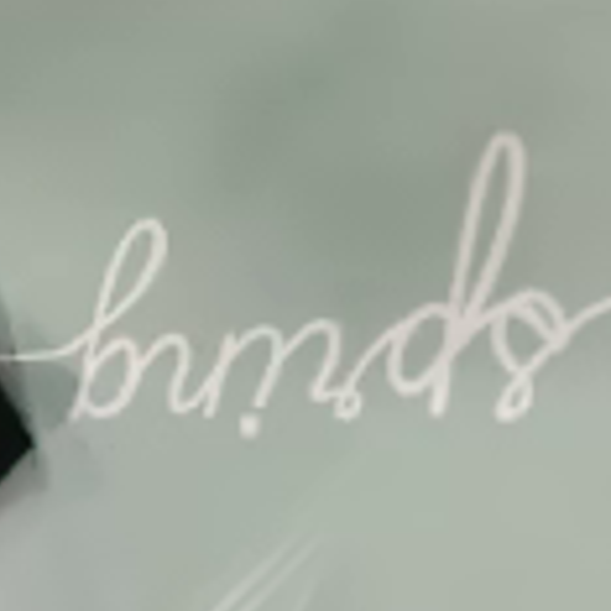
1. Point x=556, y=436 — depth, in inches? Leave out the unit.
8.3
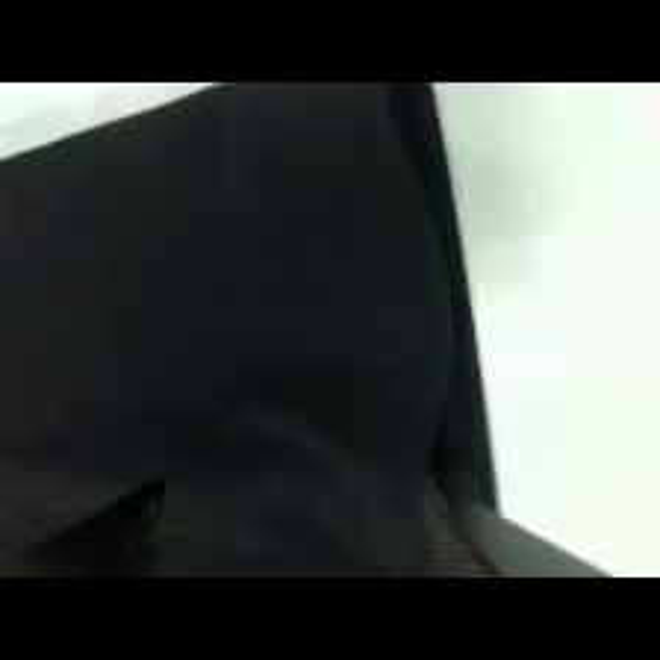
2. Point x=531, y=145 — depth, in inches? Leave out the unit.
6.8
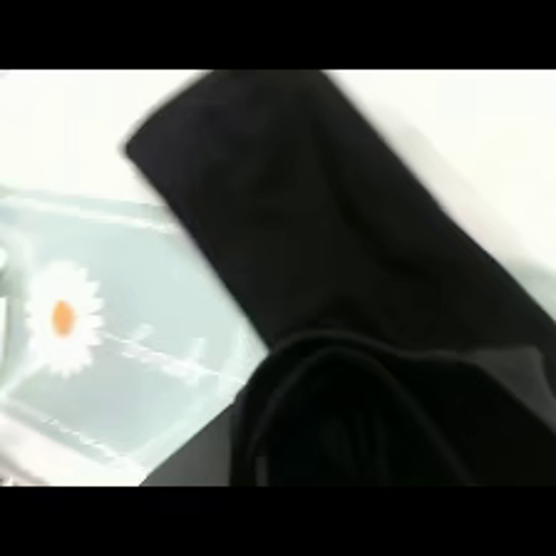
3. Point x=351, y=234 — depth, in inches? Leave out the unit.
16.6
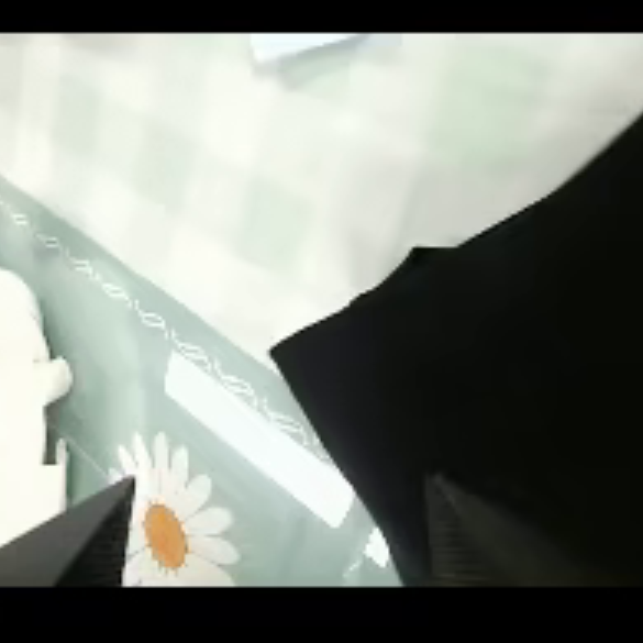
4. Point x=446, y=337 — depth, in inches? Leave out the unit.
11.3
